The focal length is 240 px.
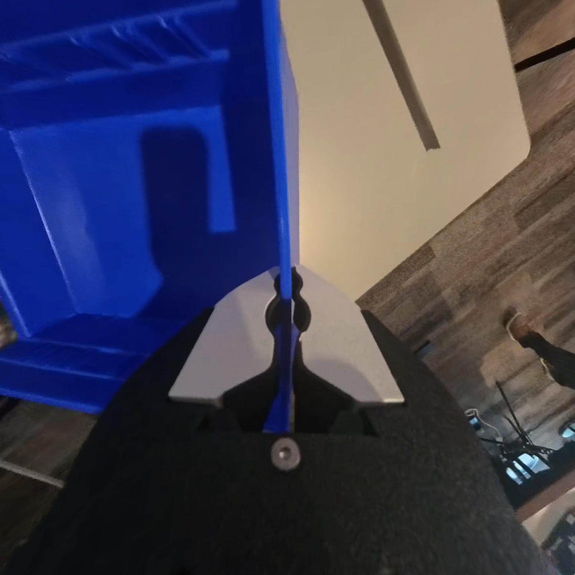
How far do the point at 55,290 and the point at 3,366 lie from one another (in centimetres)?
7.9

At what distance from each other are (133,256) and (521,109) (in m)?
0.65

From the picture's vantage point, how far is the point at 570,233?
155.6cm

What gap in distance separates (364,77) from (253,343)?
1.445 ft

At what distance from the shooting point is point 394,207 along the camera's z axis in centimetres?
43.2

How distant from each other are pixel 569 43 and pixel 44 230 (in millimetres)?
1377

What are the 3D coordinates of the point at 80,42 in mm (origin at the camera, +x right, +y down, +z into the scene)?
(-102, -120, 119)

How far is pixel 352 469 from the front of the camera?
0.05m

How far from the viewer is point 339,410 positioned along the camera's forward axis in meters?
0.07

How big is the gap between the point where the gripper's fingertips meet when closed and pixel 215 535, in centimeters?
11.6

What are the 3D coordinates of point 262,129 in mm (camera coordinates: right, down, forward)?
(-18, -113, 172)

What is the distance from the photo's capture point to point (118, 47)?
0.401 feet

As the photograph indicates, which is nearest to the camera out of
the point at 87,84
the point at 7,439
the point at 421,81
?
the point at 87,84

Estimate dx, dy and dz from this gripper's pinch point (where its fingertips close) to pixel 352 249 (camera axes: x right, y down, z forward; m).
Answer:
(0.119, -0.060, 0.300)

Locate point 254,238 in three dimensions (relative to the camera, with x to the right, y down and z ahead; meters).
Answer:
(-0.028, -0.041, 0.204)

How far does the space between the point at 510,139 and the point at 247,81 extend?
1.749 ft

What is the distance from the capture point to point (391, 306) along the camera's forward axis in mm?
1456

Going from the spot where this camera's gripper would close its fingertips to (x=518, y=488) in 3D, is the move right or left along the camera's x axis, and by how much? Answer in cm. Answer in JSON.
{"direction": "right", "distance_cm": 90.5}

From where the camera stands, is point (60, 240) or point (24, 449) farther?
point (24, 449)

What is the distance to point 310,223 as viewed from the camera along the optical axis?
41.0 centimetres

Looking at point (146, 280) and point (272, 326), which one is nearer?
point (272, 326)

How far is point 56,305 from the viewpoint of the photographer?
0.25 metres

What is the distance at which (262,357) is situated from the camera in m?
0.07

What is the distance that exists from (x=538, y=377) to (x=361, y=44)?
9.439ft

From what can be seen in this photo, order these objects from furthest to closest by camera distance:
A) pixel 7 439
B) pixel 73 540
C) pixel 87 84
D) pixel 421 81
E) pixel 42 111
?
1. pixel 7 439
2. pixel 421 81
3. pixel 42 111
4. pixel 87 84
5. pixel 73 540

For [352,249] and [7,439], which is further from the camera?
[7,439]

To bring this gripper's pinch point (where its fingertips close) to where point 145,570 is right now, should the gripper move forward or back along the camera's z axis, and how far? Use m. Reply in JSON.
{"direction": "back", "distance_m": 0.108}
